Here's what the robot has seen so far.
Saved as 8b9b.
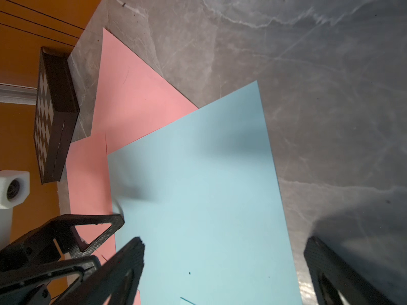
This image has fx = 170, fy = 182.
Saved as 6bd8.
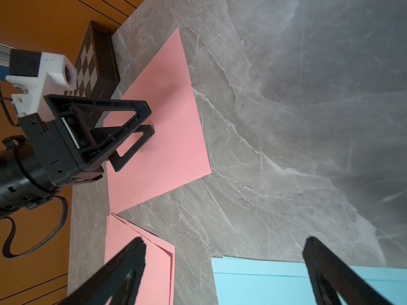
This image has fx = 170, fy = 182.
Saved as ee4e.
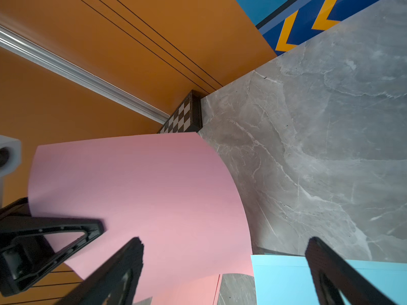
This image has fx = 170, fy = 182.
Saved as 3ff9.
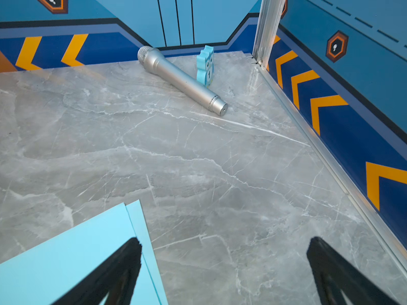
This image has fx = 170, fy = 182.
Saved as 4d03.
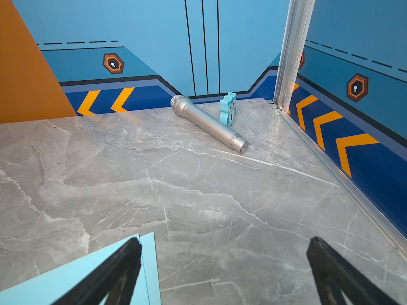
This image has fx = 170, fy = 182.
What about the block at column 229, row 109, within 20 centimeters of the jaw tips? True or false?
false
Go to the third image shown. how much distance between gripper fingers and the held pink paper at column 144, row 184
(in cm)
15.0
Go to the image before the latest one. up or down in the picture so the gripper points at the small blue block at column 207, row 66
up
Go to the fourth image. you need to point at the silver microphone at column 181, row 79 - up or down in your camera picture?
up
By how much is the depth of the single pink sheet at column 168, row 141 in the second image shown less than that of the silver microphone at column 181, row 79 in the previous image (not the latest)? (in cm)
8.7
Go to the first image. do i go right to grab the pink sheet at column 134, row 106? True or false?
false
